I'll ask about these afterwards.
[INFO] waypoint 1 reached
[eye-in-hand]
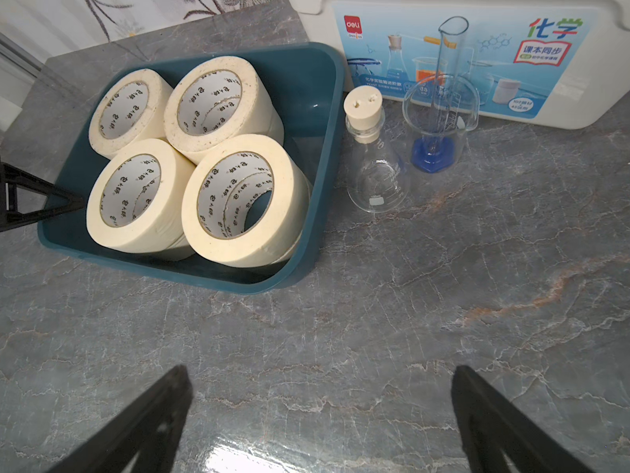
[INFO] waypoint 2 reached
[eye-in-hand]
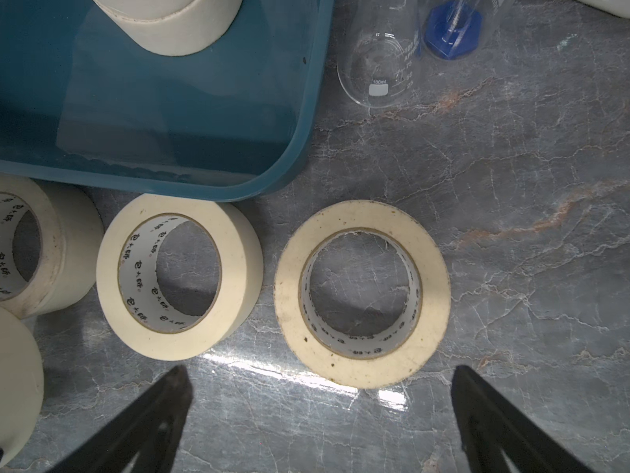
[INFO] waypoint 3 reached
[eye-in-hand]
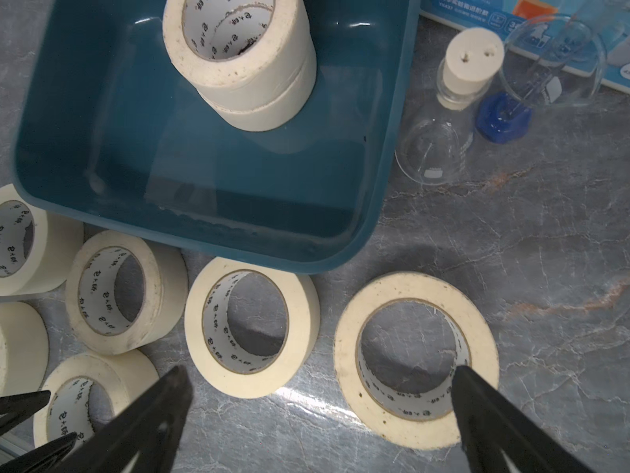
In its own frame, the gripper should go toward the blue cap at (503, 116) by six inches to the right and three inches up.
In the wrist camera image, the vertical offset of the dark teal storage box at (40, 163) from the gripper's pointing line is one inch up.
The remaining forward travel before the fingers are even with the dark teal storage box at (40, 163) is eight inches.
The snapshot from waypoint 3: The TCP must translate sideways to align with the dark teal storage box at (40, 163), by eleven inches to the left.
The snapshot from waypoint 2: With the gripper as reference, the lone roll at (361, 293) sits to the right.
